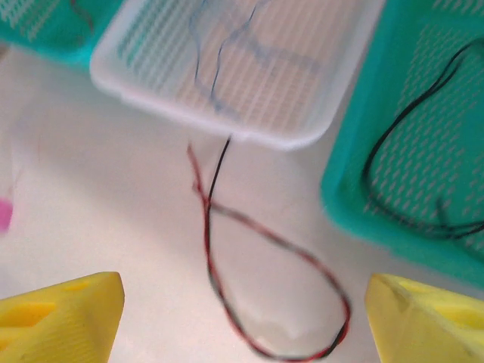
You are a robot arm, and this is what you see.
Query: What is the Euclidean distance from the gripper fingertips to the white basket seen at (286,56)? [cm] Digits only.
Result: 36.1
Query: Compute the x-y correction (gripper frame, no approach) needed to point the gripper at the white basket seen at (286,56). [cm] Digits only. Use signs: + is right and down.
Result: [5.5, -4.4]
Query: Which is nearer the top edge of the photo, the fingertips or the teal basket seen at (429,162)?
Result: the teal basket seen at (429,162)
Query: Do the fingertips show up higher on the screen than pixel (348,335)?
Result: yes
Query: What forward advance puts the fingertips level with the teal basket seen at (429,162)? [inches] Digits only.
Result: 8.9
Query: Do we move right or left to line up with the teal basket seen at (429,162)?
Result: right
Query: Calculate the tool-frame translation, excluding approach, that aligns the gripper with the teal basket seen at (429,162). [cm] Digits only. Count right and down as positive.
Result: [20.0, 5.2]
